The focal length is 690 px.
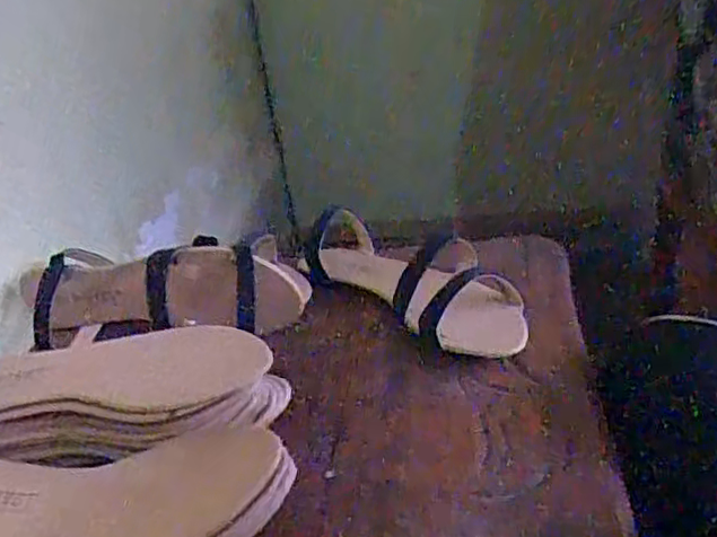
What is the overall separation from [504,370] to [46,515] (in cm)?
29.3

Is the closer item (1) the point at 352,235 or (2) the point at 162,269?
(2) the point at 162,269

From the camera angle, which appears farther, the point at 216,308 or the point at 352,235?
the point at 352,235

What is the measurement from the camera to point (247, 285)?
0.53m

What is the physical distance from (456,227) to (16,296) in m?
0.36

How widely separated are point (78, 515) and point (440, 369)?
239mm

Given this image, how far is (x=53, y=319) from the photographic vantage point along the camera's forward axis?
1.819 ft

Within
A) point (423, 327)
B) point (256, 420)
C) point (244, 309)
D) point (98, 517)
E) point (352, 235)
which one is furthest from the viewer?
point (352, 235)

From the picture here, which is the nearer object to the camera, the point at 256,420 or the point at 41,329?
the point at 256,420

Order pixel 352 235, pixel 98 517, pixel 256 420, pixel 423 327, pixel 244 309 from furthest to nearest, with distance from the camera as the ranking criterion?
pixel 352 235 → pixel 244 309 → pixel 423 327 → pixel 256 420 → pixel 98 517

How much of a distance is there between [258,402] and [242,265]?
121 mm

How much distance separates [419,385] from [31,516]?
0.24 m

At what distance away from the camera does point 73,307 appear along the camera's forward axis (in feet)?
1.82

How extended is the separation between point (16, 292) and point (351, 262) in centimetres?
27.7

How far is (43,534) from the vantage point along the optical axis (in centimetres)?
37.3

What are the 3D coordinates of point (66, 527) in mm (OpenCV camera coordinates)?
(-155, 138, 374)

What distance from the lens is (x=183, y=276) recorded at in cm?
52.5

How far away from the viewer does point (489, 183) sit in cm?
50.7

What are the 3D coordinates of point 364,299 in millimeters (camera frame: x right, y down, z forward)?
(5, 25, 551)

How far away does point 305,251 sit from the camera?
626mm

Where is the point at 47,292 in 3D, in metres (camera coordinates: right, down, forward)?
(-0.242, 0.019, 0.550)

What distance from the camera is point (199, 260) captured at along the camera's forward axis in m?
0.52

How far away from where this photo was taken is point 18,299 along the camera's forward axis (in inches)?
22.90
